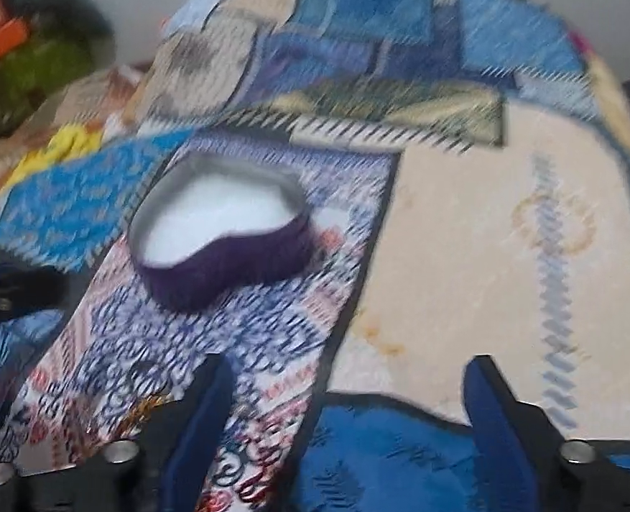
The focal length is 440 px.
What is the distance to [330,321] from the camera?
0.682 feet

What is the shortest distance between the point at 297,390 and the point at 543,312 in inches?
5.06

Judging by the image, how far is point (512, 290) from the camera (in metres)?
0.217

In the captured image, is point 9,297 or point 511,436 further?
point 9,297

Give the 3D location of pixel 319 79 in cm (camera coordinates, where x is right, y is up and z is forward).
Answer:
(0.4, 23.6, 56.4)

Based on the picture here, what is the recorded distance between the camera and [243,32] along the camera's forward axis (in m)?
0.675

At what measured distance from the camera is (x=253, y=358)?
0.643 ft

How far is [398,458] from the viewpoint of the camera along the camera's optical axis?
14.4 cm

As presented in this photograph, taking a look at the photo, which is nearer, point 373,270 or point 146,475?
point 146,475

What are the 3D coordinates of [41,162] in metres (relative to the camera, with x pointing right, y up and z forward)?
(-0.452, 0.152, 0.619)

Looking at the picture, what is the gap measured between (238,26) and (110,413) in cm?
67.9

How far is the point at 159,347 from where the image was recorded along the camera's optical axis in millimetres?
212

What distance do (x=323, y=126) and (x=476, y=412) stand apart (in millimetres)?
276

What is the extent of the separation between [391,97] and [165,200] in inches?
8.16

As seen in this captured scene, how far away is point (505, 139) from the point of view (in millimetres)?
316

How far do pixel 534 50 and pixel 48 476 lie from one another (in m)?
0.744

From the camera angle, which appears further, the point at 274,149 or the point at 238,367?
the point at 274,149

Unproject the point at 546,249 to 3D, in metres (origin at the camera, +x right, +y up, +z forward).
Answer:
(0.134, 0.003, 0.234)

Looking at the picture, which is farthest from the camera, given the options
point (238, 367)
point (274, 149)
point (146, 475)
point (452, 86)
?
point (452, 86)

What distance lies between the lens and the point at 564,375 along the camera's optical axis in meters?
0.175

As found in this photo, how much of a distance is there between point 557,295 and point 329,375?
129 mm

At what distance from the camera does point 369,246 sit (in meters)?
0.250

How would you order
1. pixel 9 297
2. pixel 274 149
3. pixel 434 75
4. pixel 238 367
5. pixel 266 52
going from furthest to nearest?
pixel 266 52 > pixel 434 75 > pixel 274 149 > pixel 238 367 > pixel 9 297
